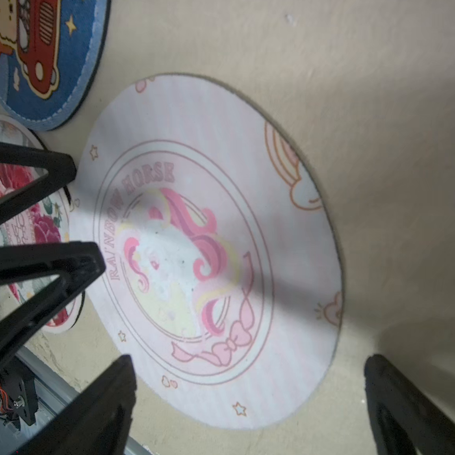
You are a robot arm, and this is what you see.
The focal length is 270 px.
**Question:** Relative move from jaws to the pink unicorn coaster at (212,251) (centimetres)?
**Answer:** 2 cm to the left, 2 cm up, 5 cm forward

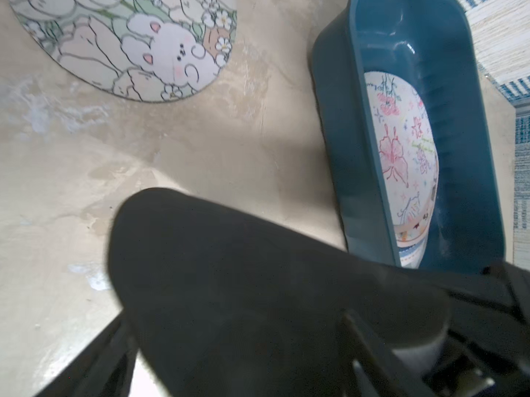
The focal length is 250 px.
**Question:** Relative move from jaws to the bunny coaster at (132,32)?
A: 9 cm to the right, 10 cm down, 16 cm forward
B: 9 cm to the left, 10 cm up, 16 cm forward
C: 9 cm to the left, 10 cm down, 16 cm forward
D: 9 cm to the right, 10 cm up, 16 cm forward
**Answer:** B

